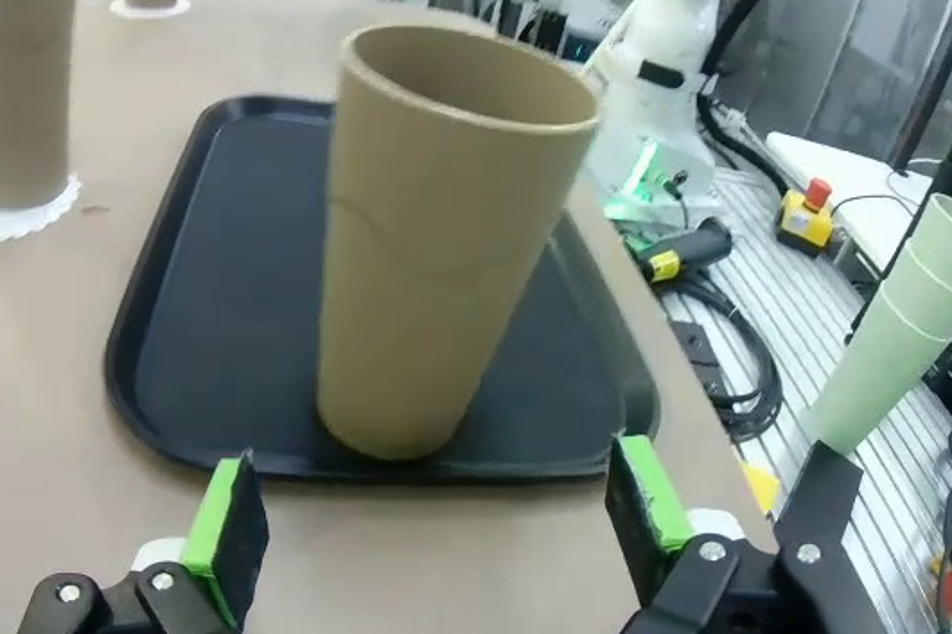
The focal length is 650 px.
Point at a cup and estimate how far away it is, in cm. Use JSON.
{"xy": [442, 239], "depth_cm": 18.0}
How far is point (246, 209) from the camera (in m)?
0.390
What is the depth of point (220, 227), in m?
0.369
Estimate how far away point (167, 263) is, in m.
0.330
